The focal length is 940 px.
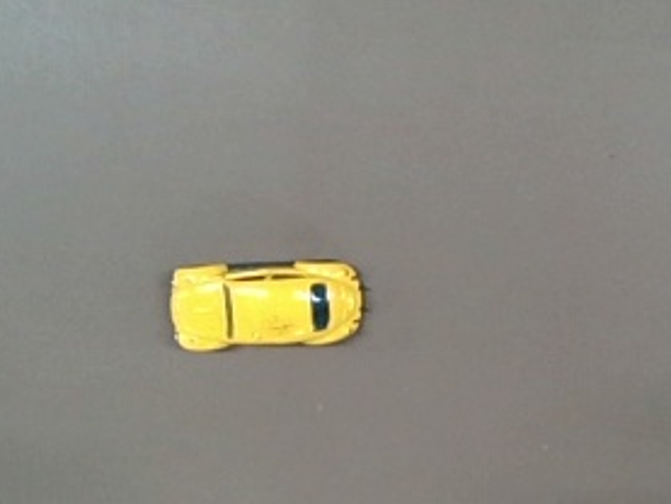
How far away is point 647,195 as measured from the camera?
0.51m

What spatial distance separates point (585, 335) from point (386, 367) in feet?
0.38

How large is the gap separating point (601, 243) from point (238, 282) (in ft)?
0.66

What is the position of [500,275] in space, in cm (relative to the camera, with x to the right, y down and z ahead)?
(9.3, 1.3, 52.3)

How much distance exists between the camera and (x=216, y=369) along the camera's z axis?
54.9 centimetres

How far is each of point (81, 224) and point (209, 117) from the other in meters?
0.10

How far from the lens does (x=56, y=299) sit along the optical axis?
21.89 inches

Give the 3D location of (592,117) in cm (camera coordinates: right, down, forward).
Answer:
(14.1, -7.4, 50.8)

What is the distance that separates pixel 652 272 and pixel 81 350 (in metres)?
0.33

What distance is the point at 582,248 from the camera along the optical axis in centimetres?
51.5

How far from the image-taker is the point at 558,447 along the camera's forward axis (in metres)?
0.53

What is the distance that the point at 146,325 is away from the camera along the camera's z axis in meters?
0.55

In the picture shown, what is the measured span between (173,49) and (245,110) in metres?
0.05

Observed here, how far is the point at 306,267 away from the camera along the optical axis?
1.708 feet

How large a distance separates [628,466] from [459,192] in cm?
18.5

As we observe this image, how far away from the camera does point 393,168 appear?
52.5 cm

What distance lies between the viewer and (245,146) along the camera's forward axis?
534 mm

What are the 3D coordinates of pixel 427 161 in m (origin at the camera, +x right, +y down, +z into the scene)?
(0.052, -0.050, 0.522)
